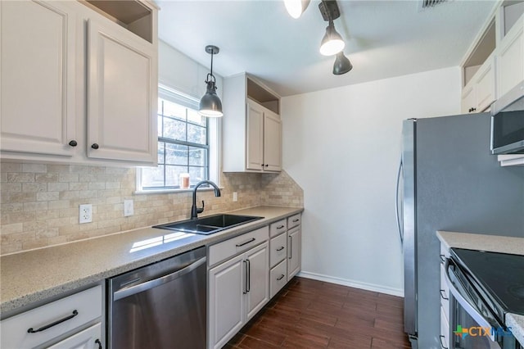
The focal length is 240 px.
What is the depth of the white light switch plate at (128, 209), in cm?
174.8
